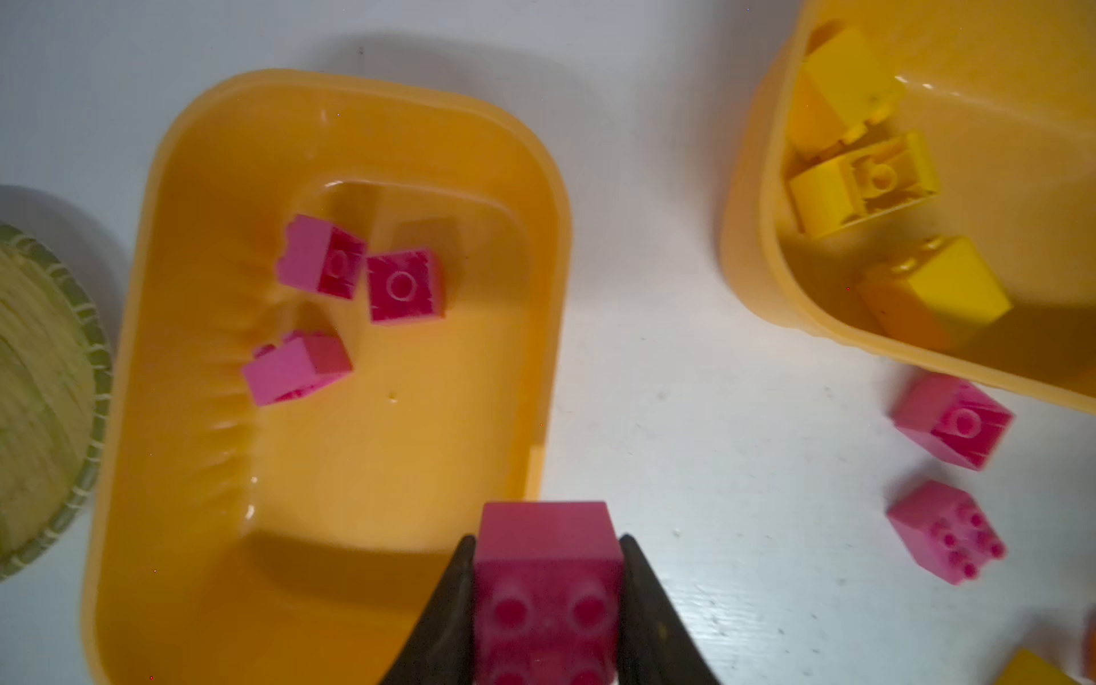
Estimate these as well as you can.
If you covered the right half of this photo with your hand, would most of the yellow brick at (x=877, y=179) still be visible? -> No.
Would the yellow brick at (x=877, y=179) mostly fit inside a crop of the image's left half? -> No.
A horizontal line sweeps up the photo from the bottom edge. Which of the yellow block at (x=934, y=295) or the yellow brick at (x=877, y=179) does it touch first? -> The yellow block.
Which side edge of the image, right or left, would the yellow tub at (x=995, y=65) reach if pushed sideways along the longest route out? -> Left.
